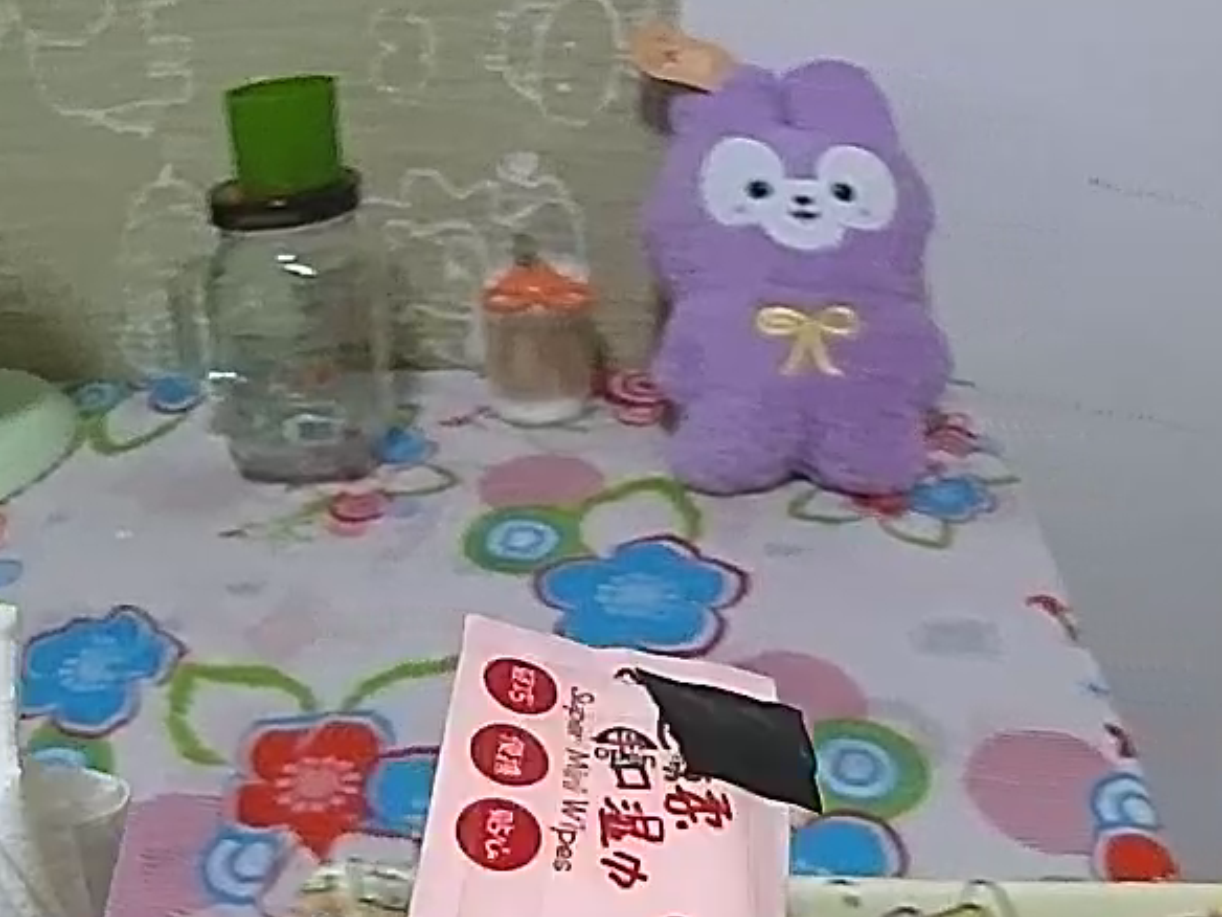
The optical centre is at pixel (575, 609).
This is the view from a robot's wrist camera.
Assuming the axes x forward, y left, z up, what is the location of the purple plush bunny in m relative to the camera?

[0.560, -0.105, 0.160]

